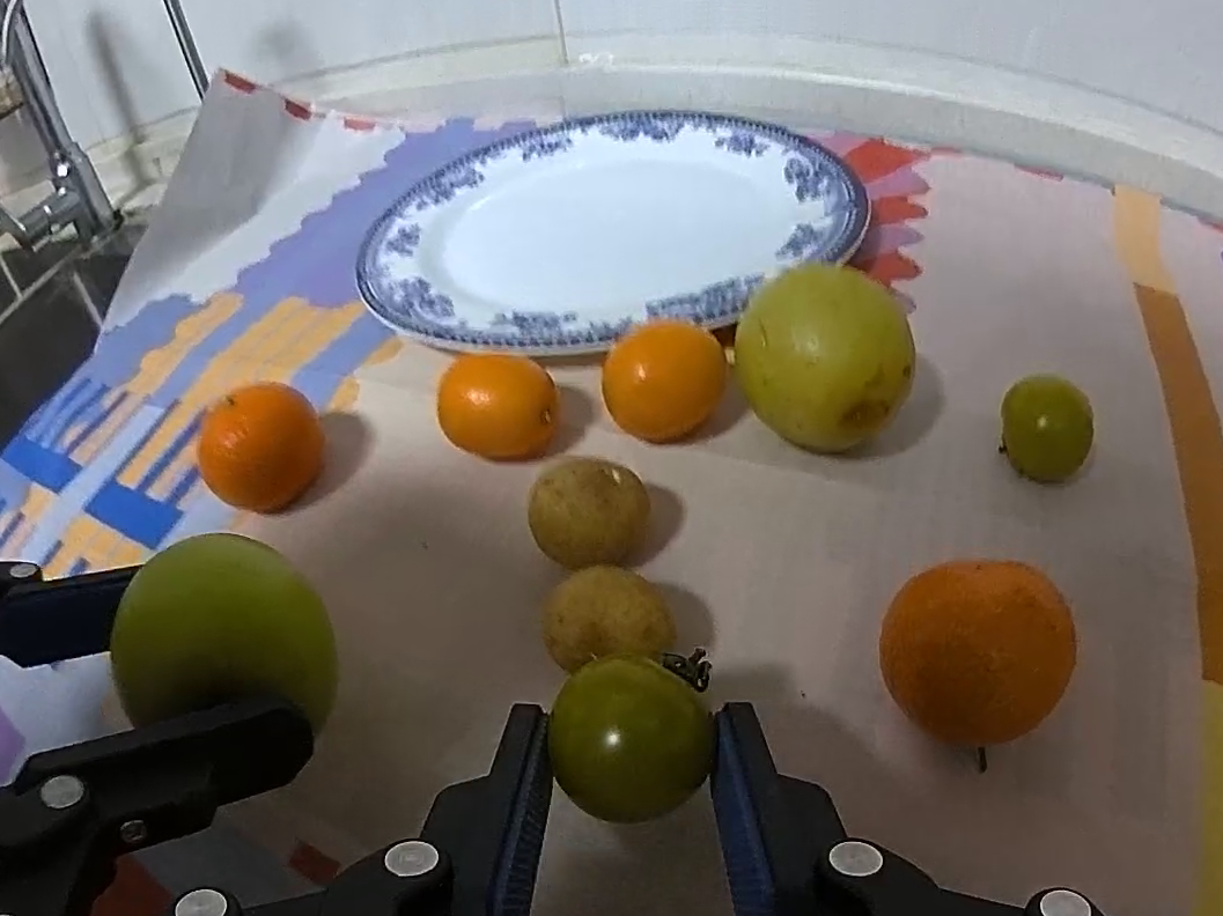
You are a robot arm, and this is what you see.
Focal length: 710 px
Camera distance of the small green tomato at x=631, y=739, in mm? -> 103 mm
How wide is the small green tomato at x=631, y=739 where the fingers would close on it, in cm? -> 2.6 cm
